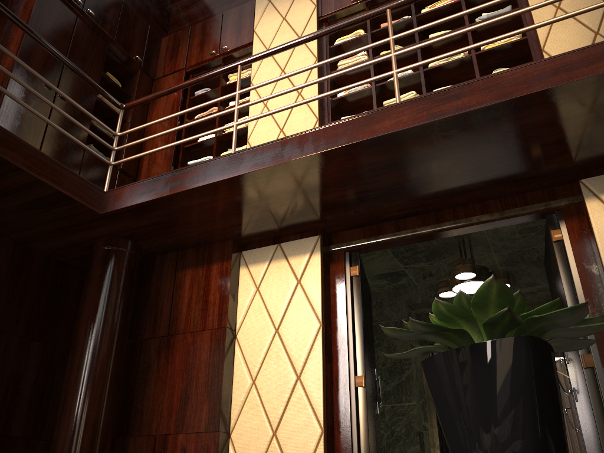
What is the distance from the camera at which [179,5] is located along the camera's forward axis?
597 cm

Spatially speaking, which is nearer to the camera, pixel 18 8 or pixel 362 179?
pixel 362 179

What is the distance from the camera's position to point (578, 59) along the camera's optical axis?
222 centimetres

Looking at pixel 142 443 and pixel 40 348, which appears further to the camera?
pixel 40 348

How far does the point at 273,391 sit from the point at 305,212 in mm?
1076

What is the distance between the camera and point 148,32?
504 cm

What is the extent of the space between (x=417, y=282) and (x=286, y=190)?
2015 millimetres

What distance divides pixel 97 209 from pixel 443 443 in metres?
3.24

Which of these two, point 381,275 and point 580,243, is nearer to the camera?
point 580,243

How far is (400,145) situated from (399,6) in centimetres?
87

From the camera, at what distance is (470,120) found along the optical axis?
2.41 metres

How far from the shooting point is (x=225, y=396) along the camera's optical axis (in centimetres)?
309

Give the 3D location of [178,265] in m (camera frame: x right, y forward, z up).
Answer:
(-0.86, 3.66, -0.27)

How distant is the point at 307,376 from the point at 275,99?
7.01ft

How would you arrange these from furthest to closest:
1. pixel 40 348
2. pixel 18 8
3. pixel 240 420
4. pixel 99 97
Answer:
pixel 99 97, pixel 18 8, pixel 40 348, pixel 240 420

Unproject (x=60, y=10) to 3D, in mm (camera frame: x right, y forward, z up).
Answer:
(-1898, 4111, 1699)

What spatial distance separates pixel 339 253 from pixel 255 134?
1229 millimetres

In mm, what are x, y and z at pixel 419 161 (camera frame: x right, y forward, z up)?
(610, 2711, 338)

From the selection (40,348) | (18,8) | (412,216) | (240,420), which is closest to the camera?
(240,420)

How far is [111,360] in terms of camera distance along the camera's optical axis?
3.21 metres

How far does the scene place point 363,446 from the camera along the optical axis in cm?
285

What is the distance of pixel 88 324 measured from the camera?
326 cm

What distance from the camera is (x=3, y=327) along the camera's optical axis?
3352 mm
